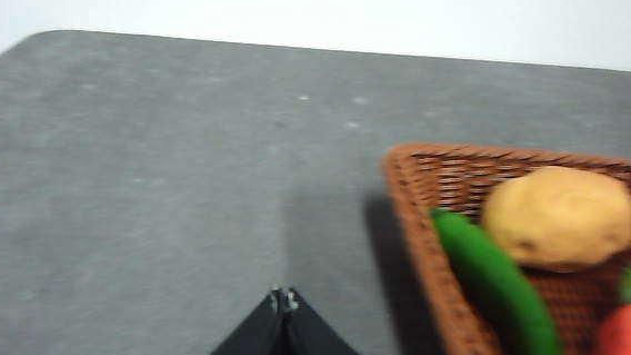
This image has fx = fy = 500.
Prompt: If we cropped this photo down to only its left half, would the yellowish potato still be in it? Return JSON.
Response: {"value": "no"}

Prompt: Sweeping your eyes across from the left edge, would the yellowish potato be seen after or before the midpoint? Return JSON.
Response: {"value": "after"}

